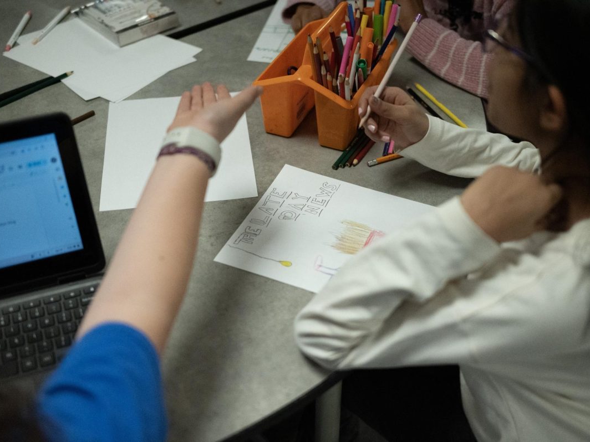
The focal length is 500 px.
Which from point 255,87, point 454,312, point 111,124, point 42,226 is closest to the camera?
point 454,312

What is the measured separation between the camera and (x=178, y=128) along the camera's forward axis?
26.1 inches

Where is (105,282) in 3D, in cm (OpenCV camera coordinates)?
(-20, 7, 54)

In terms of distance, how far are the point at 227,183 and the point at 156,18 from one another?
632 millimetres

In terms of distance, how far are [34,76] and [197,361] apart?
867 mm

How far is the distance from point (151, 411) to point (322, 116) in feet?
1.96

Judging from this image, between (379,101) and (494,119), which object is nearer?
(494,119)

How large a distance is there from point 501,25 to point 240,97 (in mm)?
359

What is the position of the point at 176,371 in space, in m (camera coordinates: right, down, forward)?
(-0.14, 0.18, 0.60)

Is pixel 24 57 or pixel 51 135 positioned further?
pixel 24 57

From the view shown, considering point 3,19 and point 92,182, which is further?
point 3,19

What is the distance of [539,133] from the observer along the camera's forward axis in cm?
59

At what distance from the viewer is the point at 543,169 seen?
23.6 inches

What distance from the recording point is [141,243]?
1.81ft

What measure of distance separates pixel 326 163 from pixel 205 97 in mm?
254

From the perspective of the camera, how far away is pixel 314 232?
766mm

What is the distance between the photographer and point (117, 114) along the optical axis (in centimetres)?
103

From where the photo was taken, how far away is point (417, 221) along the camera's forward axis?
0.56 meters

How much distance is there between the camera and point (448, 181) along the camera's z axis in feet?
2.89

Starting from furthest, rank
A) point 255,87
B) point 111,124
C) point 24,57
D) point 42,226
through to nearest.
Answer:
point 24,57 → point 111,124 → point 255,87 → point 42,226

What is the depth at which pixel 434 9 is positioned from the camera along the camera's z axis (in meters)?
1.18

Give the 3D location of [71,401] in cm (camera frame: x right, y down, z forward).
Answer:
(-19, 16, 44)

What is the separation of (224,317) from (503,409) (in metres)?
0.41
